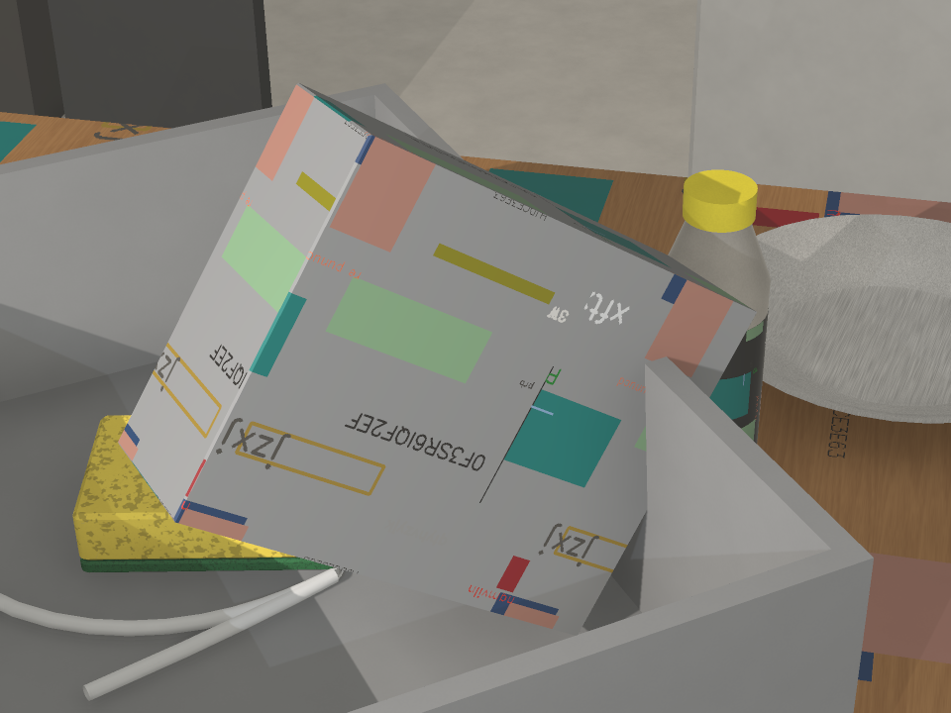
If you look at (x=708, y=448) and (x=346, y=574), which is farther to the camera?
(x=346, y=574)

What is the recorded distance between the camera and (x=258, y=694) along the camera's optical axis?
0.710 m

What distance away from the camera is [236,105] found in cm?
219.9

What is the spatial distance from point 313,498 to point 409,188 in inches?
4.50

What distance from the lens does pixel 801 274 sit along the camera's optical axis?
95.2cm

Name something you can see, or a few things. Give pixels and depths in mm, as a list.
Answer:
- box (421, 372): 641 mm

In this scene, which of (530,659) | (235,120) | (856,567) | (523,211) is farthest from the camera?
(235,120)

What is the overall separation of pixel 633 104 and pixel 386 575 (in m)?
2.045

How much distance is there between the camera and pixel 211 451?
2.012 ft

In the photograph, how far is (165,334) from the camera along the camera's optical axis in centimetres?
90.0

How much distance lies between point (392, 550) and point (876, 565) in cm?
22.5

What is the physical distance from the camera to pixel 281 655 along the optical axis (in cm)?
72.8

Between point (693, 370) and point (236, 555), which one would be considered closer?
point (693, 370)

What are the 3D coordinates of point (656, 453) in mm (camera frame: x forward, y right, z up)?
(696, 68, -36)

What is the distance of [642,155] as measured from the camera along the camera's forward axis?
251.5cm

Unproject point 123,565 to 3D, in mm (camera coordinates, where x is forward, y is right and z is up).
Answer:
(769, -146, -87)

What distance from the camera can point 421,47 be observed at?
9.283 ft

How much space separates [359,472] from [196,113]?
1634mm
